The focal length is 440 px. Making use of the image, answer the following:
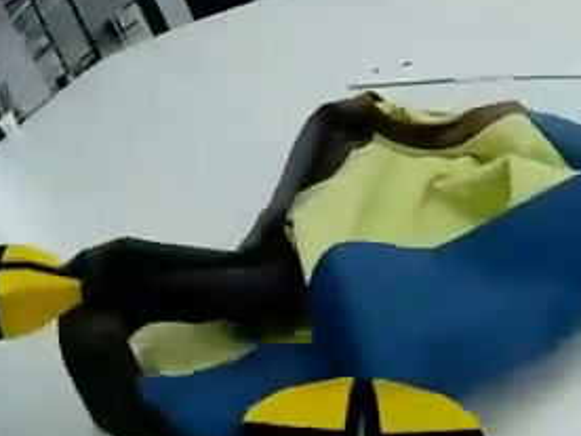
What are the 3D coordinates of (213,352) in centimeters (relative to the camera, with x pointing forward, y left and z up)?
(24.0, 4.4, -7.6)

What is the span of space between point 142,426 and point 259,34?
761mm

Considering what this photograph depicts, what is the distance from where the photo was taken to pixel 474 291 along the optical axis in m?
0.15

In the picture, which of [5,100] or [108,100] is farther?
[5,100]

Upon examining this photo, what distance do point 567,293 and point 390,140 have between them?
197mm

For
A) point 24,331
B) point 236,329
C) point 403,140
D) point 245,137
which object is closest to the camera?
point 24,331

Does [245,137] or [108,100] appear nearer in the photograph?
[245,137]

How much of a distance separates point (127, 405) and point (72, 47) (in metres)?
6.81

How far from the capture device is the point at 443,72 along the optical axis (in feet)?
1.31

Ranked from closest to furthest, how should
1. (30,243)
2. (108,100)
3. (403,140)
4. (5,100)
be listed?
(403,140) → (30,243) → (108,100) → (5,100)

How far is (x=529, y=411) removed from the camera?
0.15m

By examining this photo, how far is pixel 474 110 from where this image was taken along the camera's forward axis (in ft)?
0.92

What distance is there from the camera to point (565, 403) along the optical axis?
0.15 metres

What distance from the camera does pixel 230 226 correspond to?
351mm

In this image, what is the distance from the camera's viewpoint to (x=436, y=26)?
0.50 m

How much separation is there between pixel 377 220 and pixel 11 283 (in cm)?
20.2

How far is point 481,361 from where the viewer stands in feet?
0.48

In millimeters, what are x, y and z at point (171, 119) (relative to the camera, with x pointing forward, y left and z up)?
(623, 176, 140)

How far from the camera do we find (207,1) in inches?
98.08

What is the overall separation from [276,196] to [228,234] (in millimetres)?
72

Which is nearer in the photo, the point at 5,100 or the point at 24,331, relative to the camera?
the point at 24,331

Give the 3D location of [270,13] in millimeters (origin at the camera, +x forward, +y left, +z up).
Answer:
(921, 55, 454)

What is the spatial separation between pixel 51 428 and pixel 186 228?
0.664ft
